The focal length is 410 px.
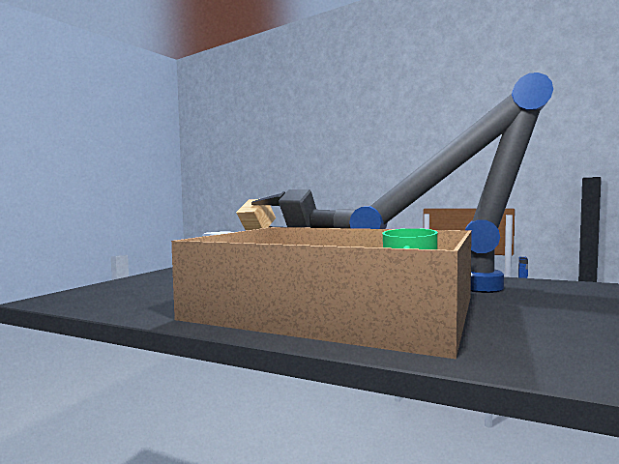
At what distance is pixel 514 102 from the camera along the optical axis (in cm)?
72.5

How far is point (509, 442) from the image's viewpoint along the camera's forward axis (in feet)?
4.926

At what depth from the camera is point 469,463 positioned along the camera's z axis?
54.51 inches

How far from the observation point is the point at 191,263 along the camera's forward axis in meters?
0.592

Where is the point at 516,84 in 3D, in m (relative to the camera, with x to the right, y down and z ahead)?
(0.364, -0.259, 0.715)

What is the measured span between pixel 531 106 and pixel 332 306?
20.34 inches

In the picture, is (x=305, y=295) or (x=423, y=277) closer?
(x=423, y=277)

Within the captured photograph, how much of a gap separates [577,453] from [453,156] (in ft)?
4.341

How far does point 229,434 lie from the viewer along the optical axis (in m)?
1.578

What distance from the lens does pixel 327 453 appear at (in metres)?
1.449

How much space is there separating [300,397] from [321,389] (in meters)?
0.130

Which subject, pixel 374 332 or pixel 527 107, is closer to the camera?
pixel 374 332

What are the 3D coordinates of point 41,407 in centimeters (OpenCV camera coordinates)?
(-119.1, 77.9, 180.9)

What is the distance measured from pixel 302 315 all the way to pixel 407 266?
5.97 inches

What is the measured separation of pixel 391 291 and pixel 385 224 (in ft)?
1.216

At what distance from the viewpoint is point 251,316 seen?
55.6 cm

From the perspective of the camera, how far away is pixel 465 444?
4.900 ft

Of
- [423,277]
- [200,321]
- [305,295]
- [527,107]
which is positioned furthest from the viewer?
[527,107]

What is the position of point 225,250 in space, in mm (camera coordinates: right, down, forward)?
(-116, 26, 565)

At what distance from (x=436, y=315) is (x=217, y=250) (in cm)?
30.3

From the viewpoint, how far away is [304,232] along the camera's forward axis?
84.1cm

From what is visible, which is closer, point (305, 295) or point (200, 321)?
point (305, 295)

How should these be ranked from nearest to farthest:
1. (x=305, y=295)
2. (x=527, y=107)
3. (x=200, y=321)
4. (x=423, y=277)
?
1. (x=423, y=277)
2. (x=305, y=295)
3. (x=200, y=321)
4. (x=527, y=107)
